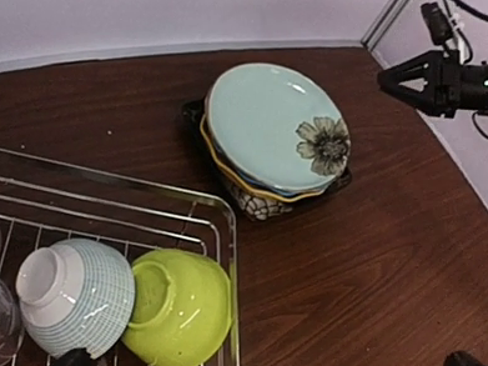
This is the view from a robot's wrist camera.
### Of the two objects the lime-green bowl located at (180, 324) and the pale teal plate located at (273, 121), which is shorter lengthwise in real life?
lime-green bowl

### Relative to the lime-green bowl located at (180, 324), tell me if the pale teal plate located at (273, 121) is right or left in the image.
right

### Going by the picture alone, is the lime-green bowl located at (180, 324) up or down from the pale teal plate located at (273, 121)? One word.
down

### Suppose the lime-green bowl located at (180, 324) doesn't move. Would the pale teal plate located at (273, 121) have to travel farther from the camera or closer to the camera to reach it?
closer

